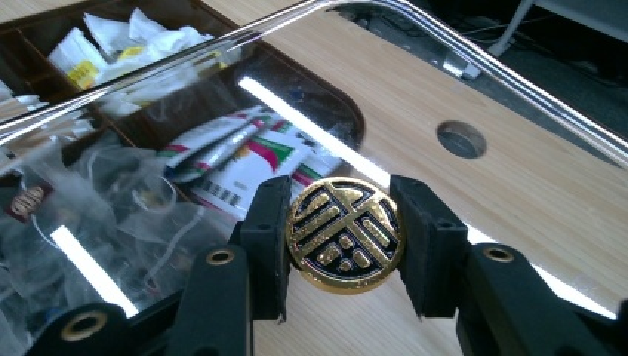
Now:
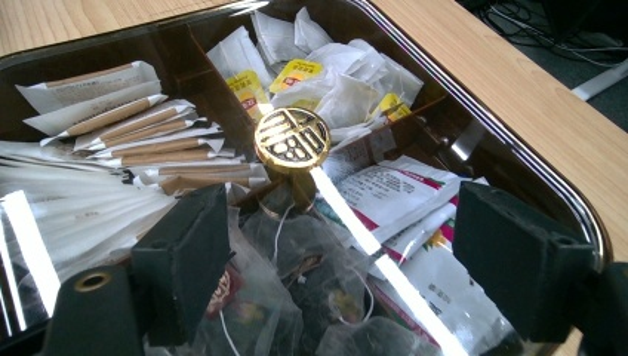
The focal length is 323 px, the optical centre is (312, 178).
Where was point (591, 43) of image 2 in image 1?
[476, 26]
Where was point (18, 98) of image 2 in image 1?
out of view
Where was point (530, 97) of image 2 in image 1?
[360, 54]
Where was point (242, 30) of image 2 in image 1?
[75, 30]
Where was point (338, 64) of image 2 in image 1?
[160, 44]
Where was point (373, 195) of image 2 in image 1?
[198, 134]
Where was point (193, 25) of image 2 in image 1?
[25, 30]
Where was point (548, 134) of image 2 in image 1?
[374, 78]
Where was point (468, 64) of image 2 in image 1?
[307, 38]
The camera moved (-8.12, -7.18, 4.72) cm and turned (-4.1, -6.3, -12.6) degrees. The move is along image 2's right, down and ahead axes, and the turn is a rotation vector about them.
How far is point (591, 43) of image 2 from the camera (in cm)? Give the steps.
Match in image 1: (476, 26)
Lens distortion: small
Corrected for the turn = (476, 26) rotated by (4.1, 6.3, 12.6) degrees = (566, 33)
Shift in x = 566 - 591 = -25 px
Pixels from centre = 566 - 312 = 254 px
Depth = (focal length × move right - pixels from centre × move ahead) / shift = (323 × (-8.12) - 254 × 4.72) / (-25) = (-2622.76 - 1198.88) / (-25) = -3821.64 / (-25) = 152.9 cm
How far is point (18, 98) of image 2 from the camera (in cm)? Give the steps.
Match in image 1: out of view, so can't triangulate
Estimated depth ≈ 17.0 cm
